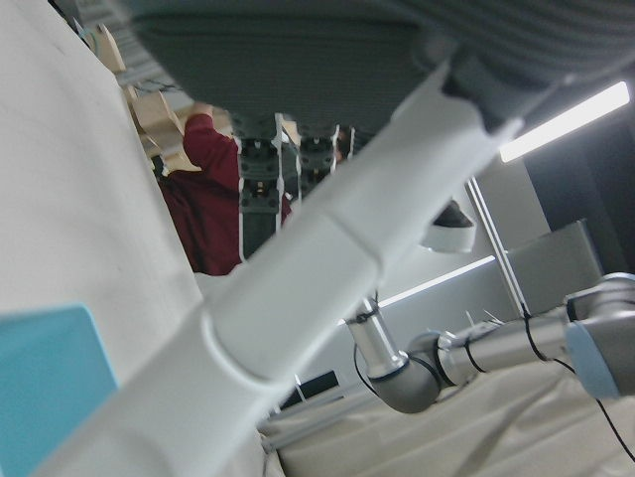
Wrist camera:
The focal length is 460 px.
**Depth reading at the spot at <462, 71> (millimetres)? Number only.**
73

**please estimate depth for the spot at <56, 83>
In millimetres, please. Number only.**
822

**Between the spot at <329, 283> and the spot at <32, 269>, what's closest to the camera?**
spot at <329, 283>

